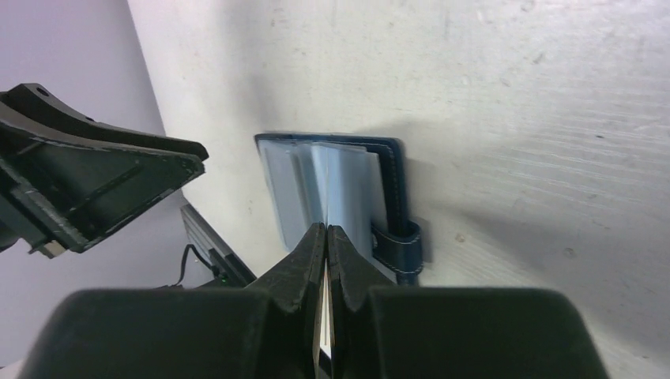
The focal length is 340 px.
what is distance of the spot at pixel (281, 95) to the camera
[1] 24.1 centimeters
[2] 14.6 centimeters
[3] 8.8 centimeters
1
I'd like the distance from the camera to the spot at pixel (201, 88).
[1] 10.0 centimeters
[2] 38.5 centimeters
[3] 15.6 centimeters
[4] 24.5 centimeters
2
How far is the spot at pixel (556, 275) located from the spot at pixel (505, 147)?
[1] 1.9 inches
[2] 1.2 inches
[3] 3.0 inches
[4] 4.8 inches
1
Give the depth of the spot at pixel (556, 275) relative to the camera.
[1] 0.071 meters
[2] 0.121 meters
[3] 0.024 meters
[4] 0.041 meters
2
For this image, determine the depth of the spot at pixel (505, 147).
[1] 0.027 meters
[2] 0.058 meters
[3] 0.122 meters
3
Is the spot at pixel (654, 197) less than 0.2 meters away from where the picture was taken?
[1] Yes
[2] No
1
